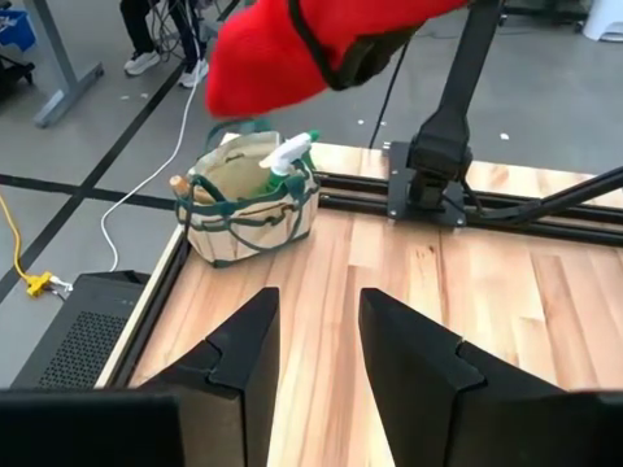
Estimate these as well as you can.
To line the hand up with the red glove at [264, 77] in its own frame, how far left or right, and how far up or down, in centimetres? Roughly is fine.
It's 2 cm left and 6 cm up.
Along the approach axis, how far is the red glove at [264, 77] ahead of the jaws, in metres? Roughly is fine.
Around 0.11 m forward.
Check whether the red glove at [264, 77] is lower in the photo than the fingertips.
No.
